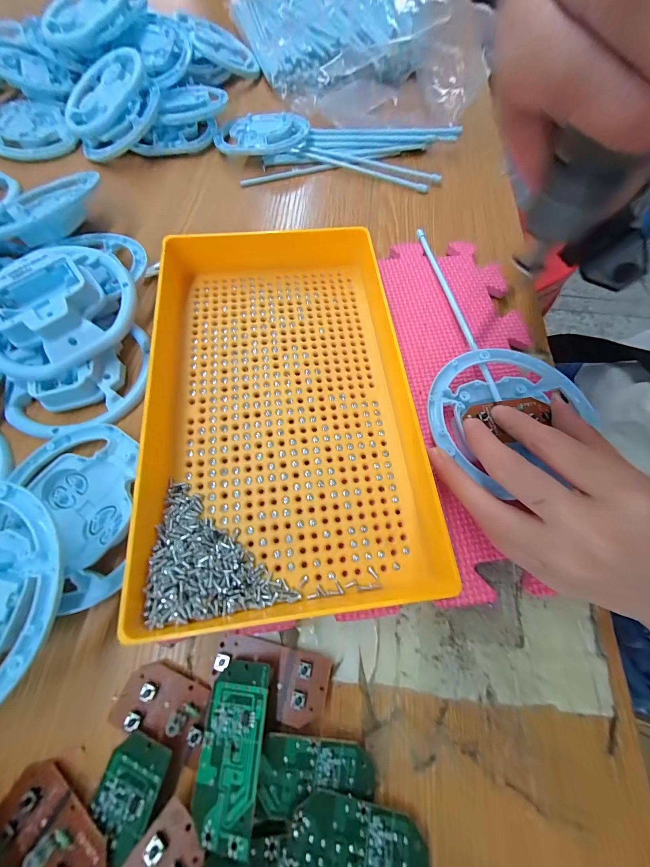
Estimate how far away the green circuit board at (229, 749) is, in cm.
13.1
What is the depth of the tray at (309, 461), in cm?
18.8
